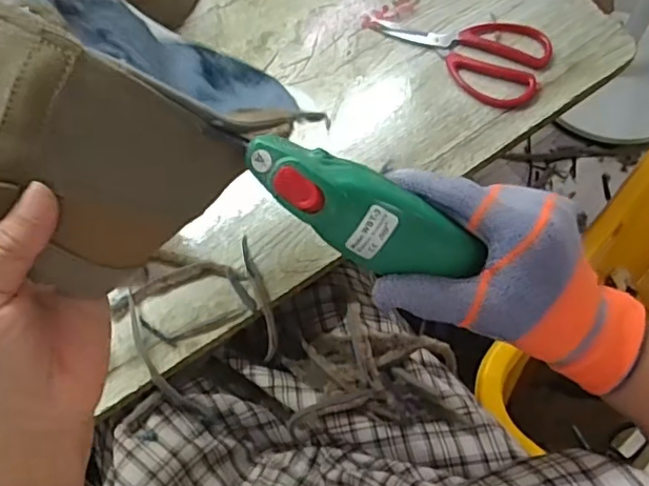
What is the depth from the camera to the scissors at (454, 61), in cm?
64.4
